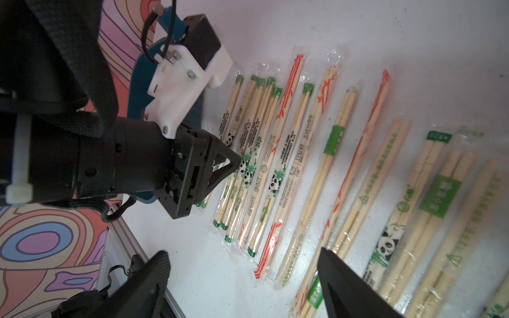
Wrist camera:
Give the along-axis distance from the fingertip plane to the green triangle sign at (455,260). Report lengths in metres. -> 0.020 m
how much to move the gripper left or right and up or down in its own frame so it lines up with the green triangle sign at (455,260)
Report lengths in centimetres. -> right 14.4 cm, then down 2.6 cm
